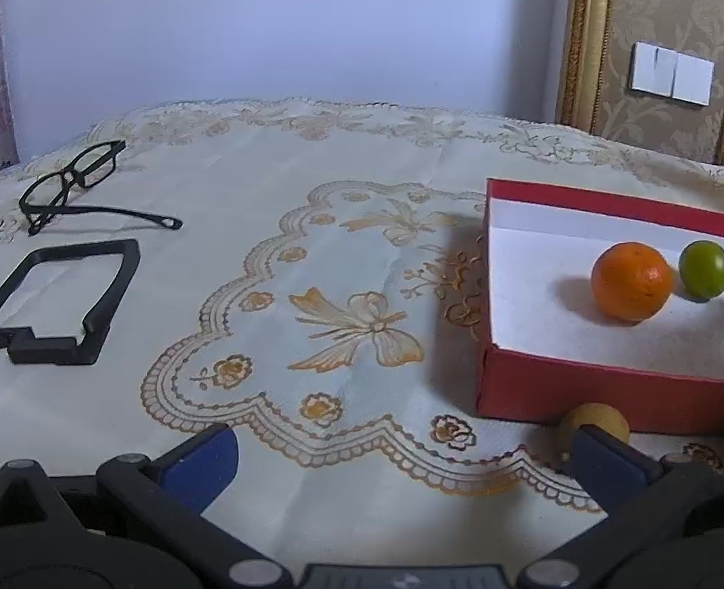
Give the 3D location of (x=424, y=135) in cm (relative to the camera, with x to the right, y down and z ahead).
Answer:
(6.5, -17.2, 52.6)

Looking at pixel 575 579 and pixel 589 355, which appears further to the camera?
pixel 589 355

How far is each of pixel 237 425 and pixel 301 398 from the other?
28 millimetres

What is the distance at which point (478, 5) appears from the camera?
0.806m

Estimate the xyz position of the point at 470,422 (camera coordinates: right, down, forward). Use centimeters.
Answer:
(4.1, 4.9, 18.8)

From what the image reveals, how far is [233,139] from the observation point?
525 mm

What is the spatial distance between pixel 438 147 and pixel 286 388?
359 mm

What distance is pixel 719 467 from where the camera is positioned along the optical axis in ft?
0.514

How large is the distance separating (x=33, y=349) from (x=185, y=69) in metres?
0.872

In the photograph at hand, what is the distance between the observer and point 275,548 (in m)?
0.141

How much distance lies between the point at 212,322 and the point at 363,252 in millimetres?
103

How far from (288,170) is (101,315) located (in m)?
0.236

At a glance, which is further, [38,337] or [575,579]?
[38,337]

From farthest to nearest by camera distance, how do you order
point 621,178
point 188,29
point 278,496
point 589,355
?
1. point 188,29
2. point 621,178
3. point 589,355
4. point 278,496

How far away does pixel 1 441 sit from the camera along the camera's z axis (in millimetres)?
168

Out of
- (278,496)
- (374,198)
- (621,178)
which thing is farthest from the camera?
(621,178)

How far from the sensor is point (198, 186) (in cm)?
40.4

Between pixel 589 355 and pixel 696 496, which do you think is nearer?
pixel 696 496

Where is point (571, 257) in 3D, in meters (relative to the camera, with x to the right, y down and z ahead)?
(0.130, -0.024, 0.297)

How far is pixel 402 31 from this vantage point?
2.781ft

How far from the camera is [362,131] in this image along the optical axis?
53.7cm

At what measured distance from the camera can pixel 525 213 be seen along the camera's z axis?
32.5 centimetres

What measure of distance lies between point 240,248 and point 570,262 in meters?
0.204
